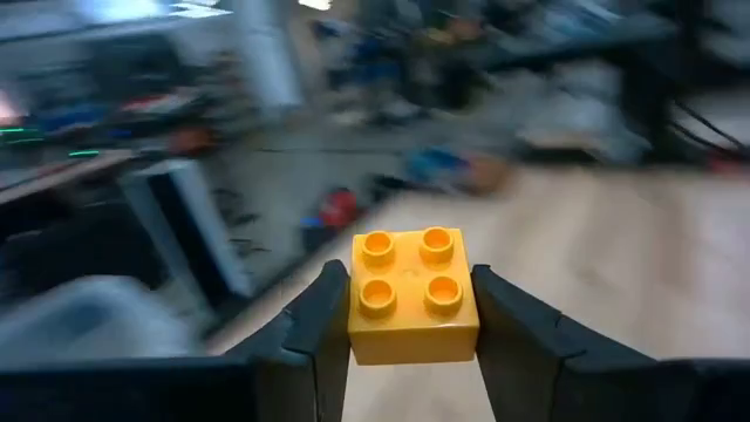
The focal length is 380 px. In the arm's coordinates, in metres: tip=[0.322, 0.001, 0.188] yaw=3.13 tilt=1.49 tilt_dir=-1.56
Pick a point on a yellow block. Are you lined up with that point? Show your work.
Yellow block: pixel (413, 297)
Where the gripper would land, going straight down: (413, 280)
Error right in the picture ≈ -0.001 m
Error up in the picture ≈ -0.014 m
Picture right, in the arm's axes = (cos(yaw), sin(yaw)) = (cos(3.13), sin(3.13)) = (-1.000, 0.012)
Picture up, in the arm's axes = (-sin(yaw), cos(yaw)) = (-0.012, -1.000)
Move = error right * picture right + error up * picture up = -0.001 * (-1.000, 0.012) + (-0.014) * (-0.012, -1.000) = (0.001, 0.014) m
Goal = tip + move = (0.322, 0.001) + (0.001, 0.014) = (0.323, 0.015) m
Length of the move = sqrt(0.001^2 + 0.014^2) = 0.014 m
Lined up (within 0.02 m)? 0.014 < 0.02, so yes
